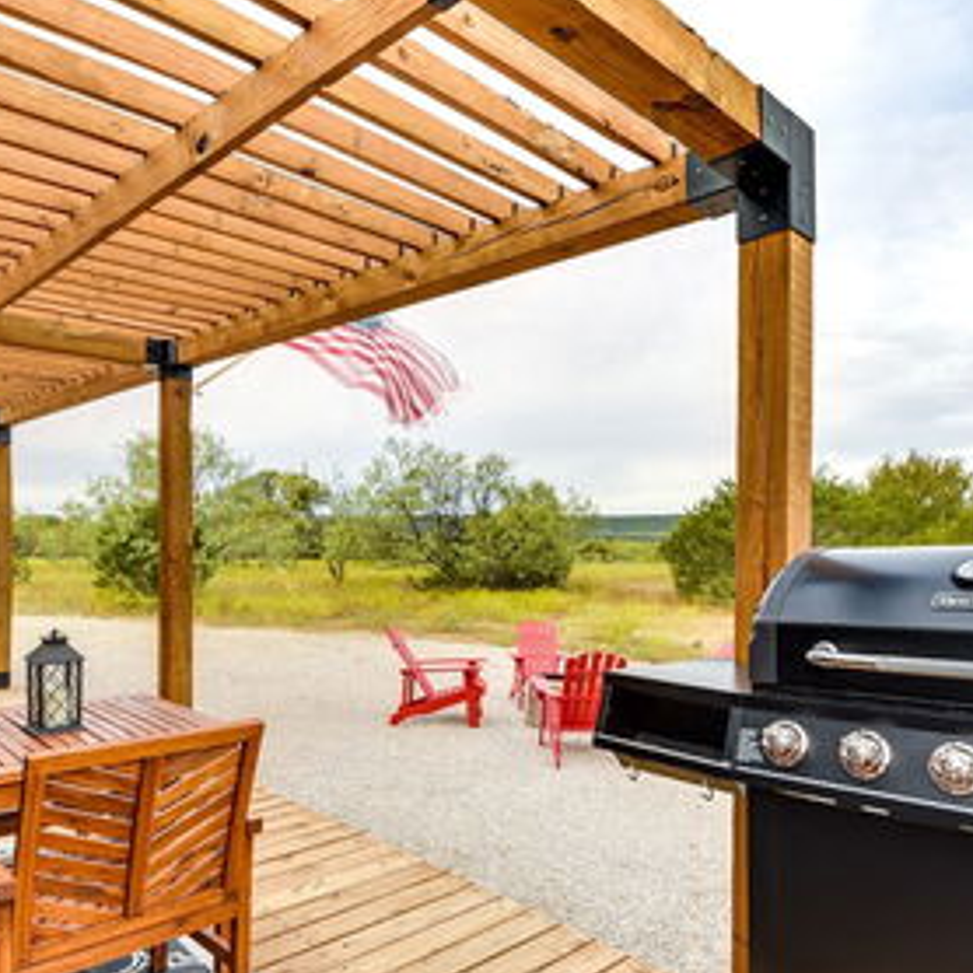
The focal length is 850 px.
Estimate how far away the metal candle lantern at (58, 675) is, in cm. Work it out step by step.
Opposite edges: (54, 628), (54, 734)
Physical size: about 31.1 cm
Apparent size = 734 - 628 = 106 px
Distance = focal length * physical size / apparent size = 850 * 31.1 / 106 = 249.4 cm
